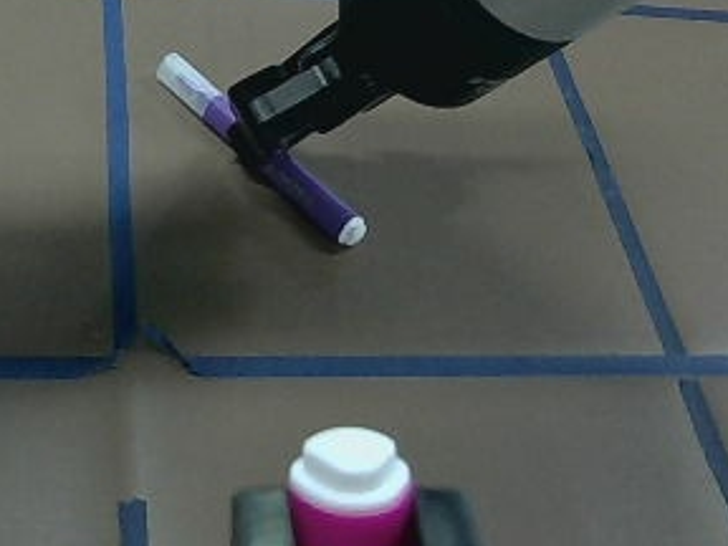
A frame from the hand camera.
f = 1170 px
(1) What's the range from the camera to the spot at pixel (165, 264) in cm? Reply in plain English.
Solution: Approximately 49.5cm.
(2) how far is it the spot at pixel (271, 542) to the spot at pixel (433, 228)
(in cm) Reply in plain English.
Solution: Somewhere around 40.1cm.
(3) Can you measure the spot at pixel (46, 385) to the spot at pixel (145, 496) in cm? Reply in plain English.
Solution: Somewhere around 5.9cm.
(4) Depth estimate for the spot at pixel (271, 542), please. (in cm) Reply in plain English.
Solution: Somewhere near 14.7cm.
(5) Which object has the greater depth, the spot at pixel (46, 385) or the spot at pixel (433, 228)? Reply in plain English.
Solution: The spot at pixel (433, 228) is deeper.
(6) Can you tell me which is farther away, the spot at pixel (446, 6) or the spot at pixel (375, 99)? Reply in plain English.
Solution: That would be the spot at pixel (375, 99).
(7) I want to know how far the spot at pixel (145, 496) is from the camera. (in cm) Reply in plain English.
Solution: Somewhere near 43.1cm.
